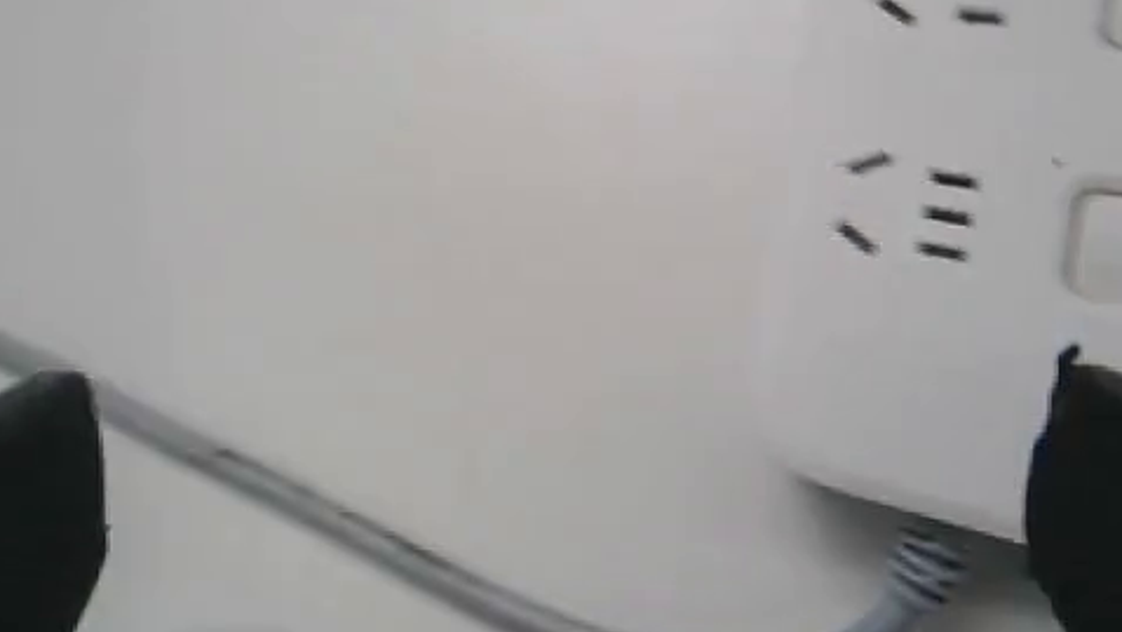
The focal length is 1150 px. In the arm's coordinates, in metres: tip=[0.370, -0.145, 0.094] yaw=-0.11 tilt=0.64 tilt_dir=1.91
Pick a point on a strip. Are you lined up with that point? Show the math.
Strip: pixel (1033, 102)
Spot straight below the gripper: (758, 469)
Gap right in the image: about 0.055 m
Gap up in the image: about 0.063 m
Image right, in the arm's axes = (cos(yaw), sin(yaw)) = (cos(-0.11), sin(-0.11)) = (0.994, -0.110)
Image up, in the arm's axes = (-sin(yaw), cos(yaw)) = (0.110, 0.994)
Move = gap right * image right + gap up * image up = 0.055 * (0.994, -0.110) + 0.063 * (0.110, 0.994) = (0.062, 0.057) m
Target = tip + move = (0.370, -0.145) + (0.062, 0.057) = (0.432, -0.088) m
Distance to move = sqrt(0.062^2 + 0.057^2) = 0.084 m
Lined up (within 0.02 m)? 0.084 >= 0.02, so no
